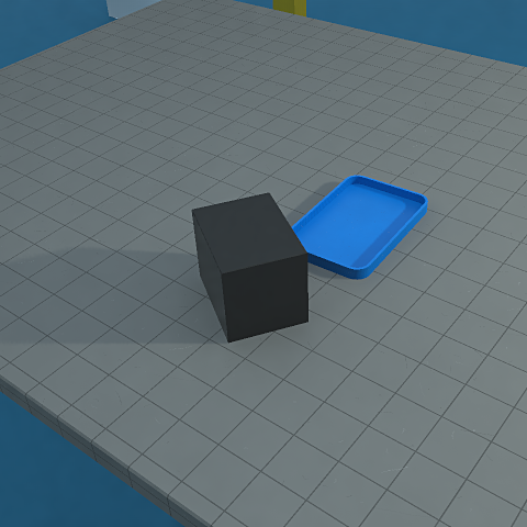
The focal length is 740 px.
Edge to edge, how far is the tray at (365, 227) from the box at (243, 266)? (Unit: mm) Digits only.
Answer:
17
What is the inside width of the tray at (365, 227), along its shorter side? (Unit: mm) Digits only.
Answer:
103
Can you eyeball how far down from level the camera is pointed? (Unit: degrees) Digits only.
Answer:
38
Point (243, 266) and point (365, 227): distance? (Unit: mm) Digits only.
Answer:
230
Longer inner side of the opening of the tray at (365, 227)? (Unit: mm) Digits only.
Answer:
161
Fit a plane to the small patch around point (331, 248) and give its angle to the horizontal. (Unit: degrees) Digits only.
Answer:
0
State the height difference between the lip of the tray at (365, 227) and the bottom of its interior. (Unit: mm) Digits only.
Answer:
11
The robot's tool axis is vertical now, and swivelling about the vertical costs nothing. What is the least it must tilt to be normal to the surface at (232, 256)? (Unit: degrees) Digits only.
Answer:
0
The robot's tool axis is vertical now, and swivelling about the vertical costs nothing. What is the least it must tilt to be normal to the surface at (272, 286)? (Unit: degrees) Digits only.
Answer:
90
